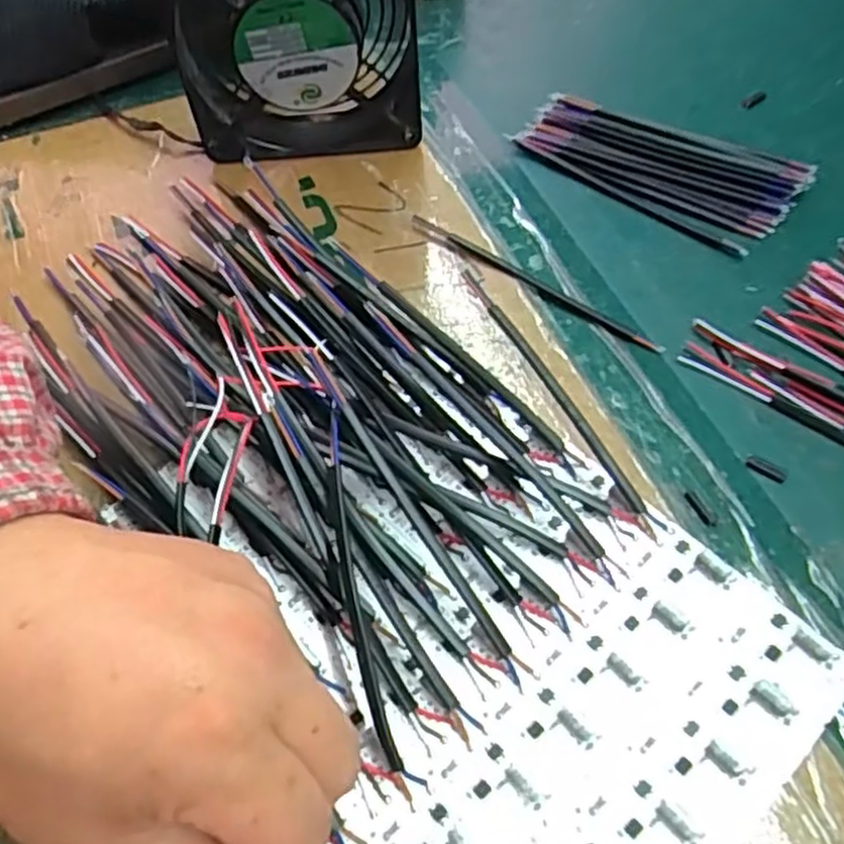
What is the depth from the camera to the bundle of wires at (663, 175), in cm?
40.4
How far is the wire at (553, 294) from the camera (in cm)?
36.2
